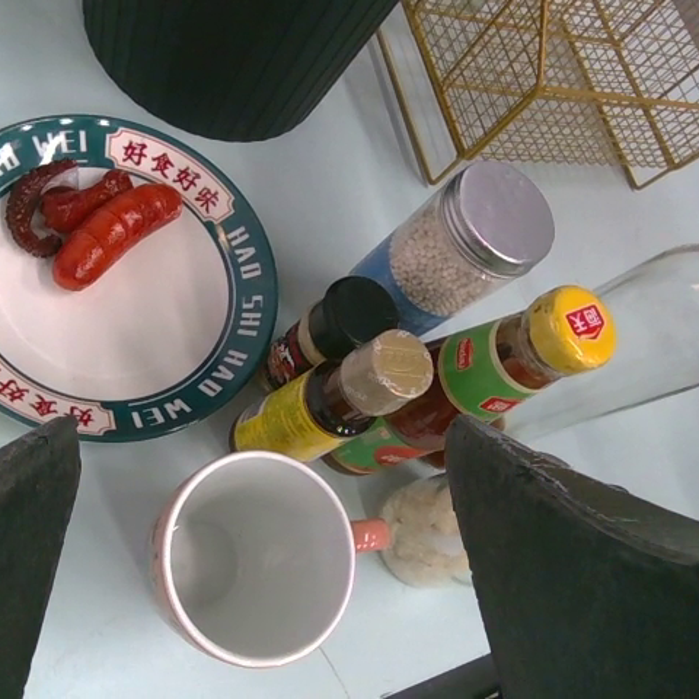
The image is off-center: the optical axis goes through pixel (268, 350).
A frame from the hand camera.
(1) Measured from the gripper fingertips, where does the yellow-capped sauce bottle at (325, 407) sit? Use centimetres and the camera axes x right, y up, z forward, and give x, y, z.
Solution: (2.6, -0.6, 12.4)
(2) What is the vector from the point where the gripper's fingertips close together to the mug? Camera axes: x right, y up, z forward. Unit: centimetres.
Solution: (-0.4, -7.5, 16.2)
